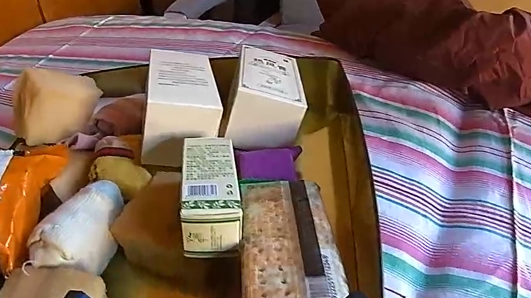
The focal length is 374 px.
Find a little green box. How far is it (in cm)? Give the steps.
Position in the image: (210, 202)
Opposite edges: (181, 197), (240, 197)
Span in pixels = 240 - 181 = 59 px
Real span ≈ 3.0 cm
Depth = focal length * real span / span in pixels = 374 * 3.0 / 59 = 19.0 cm
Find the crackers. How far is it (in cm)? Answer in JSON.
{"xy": [282, 248], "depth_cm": 18.1}
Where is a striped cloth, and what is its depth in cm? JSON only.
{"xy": [492, 254], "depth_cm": 20.9}
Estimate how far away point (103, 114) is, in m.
0.31
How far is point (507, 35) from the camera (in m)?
0.25
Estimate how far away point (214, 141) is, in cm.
22.8
